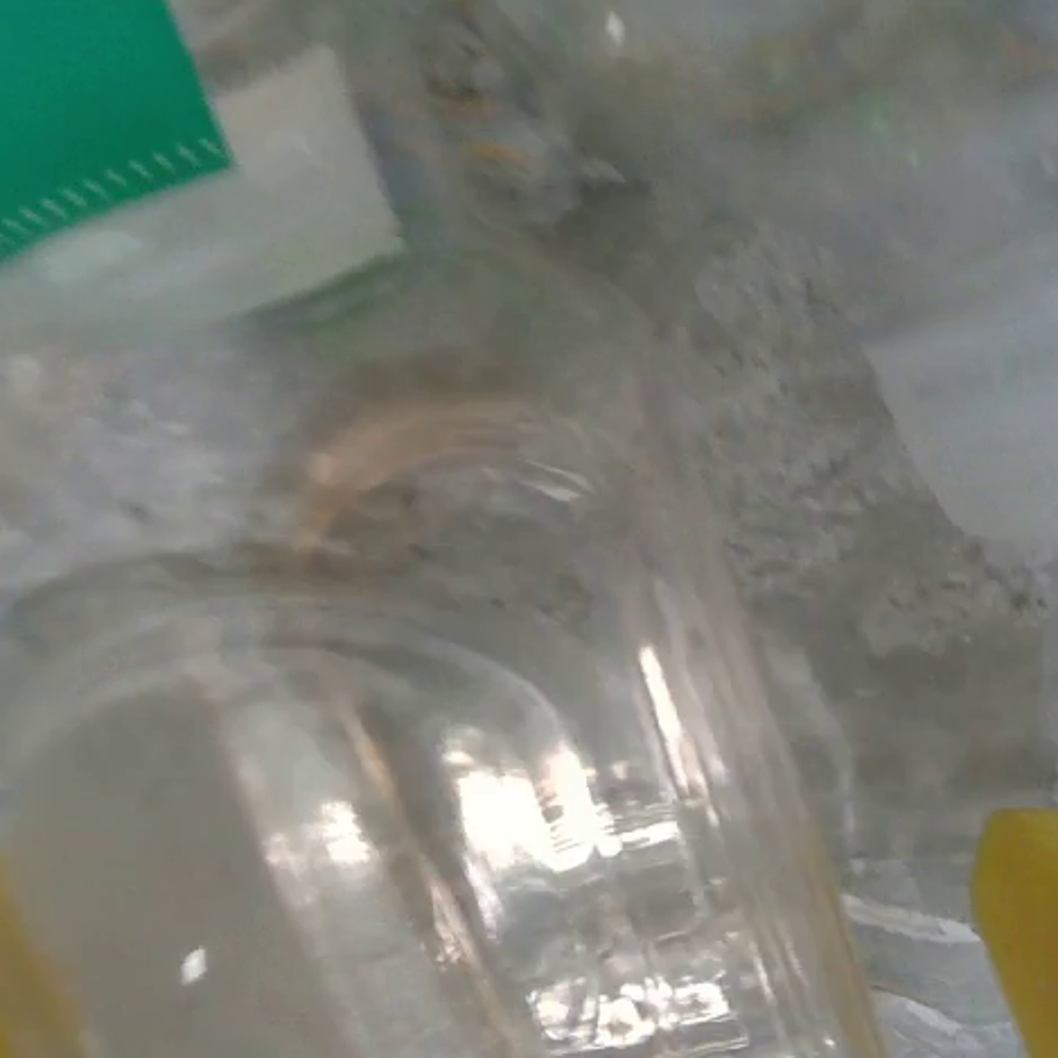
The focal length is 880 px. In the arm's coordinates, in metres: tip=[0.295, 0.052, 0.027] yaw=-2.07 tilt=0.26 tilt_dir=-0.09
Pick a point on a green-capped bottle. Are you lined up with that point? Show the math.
Green-capped bottle: at (386, 662)
Going straight down, the gripper lands at: (557, 783)
Error right in the image ≈ -0.021 m
Error up in the image ≈ 0.016 m
Image right, in the arm's axes = (cos(yaw), sin(yaw)) = (cos(-2.07), sin(-2.07)) = (-0.479, -0.878)
Image up, in the arm's axes = (-sin(yaw), cos(yaw)) = (0.878, -0.479)
Move = error right * image right + error up * image up = -0.021 * (-0.479, -0.878) + 0.016 * (0.878, -0.479) = (0.024, 0.011) m
New position = tip + move = (0.295, 0.052) + (0.024, 0.011) = (0.319, 0.063) m
Distance to move = sqrt(0.024^2 + 0.011^2) = 0.026 m
Lined up (within 0.02 m)? 0.026 >= 0.02, so no
